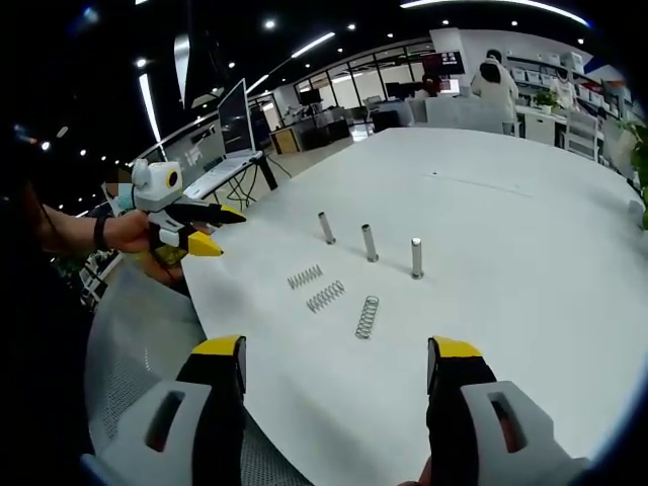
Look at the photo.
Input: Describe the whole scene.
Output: A white table in an office-like room holds three metal coil springs and three upright metal pins. A gripper with yellow-tipped jaws frames the bottom of the view, and a similar device is held in a hand at the left. In the background there are desks, shelves, people and a dark ceiling with bright lights.
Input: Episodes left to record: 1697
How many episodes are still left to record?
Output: There are 1697 episodes left to record.
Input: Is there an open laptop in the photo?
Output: Yes, an open laptop is at the left, beyond the edge of the white table.
Input: How much distance separates the camera from pixel (248, 361), in cm? Roughly is fine. Format: JSON
Output: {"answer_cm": 23}
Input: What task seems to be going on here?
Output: Placing springs onto upright pins
